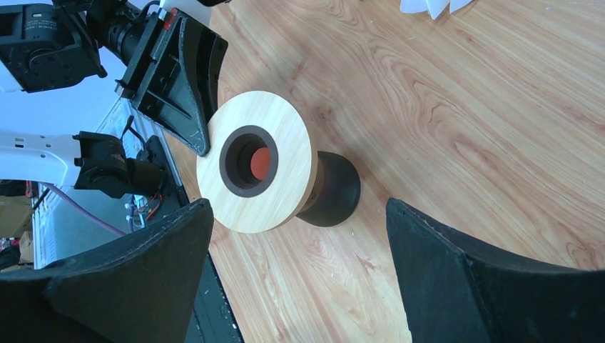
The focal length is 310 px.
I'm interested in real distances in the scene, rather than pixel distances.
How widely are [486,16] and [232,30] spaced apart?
0.41 m

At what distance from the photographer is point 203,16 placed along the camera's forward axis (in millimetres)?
310

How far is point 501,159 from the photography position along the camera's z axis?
0.29 meters

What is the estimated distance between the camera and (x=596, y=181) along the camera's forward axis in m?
0.25

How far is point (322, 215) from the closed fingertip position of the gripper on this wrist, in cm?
20.0

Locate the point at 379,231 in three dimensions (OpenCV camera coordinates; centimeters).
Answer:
(8.7, 6.8, 33.5)

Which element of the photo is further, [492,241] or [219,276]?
[219,276]

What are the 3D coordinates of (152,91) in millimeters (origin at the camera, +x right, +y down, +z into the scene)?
(-135, -71, 279)

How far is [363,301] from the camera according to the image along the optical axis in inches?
12.94

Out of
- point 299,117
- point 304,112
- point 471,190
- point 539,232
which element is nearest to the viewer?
point 299,117

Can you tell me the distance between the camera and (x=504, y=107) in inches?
11.52

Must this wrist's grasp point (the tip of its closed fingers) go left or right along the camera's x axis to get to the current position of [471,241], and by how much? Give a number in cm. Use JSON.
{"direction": "right", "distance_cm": 5.8}

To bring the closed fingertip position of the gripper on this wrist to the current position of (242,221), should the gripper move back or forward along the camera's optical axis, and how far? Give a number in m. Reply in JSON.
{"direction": "forward", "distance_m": 0.106}

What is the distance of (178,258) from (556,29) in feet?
1.21

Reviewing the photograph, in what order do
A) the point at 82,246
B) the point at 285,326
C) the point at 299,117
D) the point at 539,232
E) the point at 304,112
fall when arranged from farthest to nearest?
the point at 82,246 > the point at 304,112 > the point at 285,326 > the point at 539,232 > the point at 299,117

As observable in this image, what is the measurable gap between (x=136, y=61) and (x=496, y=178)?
1.143 feet

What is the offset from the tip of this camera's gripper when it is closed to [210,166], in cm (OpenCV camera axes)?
(-7.4, -2.1, 12.7)

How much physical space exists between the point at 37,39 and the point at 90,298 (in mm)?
331

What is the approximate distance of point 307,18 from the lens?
0.46 m

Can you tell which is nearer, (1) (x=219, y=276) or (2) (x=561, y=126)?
(2) (x=561, y=126)

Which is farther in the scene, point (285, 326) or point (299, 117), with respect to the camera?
point (285, 326)

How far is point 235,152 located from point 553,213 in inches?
10.92

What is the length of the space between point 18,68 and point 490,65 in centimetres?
46.3

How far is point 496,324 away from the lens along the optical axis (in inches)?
2.57

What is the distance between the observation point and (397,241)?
0.426ft

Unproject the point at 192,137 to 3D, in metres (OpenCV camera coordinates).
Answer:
(-0.098, -0.029, 0.280)

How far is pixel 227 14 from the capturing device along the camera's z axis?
57.5cm
